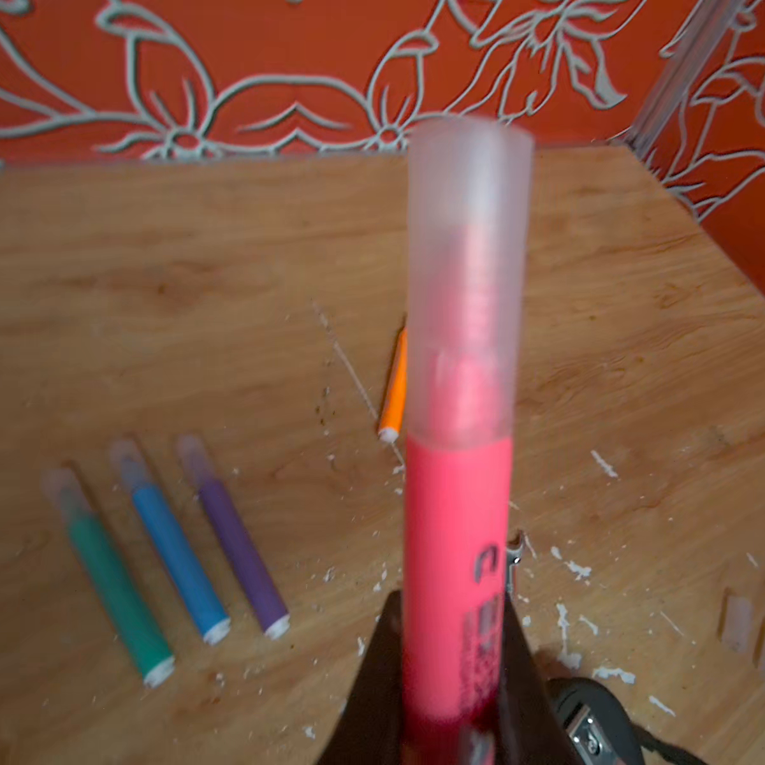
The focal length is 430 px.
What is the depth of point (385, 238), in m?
0.451
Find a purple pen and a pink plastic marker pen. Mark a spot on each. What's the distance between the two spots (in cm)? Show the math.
Purple pen: at (251, 572), depth ~ 25.8 cm
Pink plastic marker pen: at (472, 157), depth ~ 4.8 cm
Offset across the image ~ 18.0 cm
Depth offset = 25.8 - 4.8 = 21.0 cm
Distance = sqrt(offset across the image**2 + depth offset**2) = sqrt(18.0**2 + 21.0**2) = 27.7 cm
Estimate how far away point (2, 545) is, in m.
0.244
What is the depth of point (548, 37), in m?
0.540
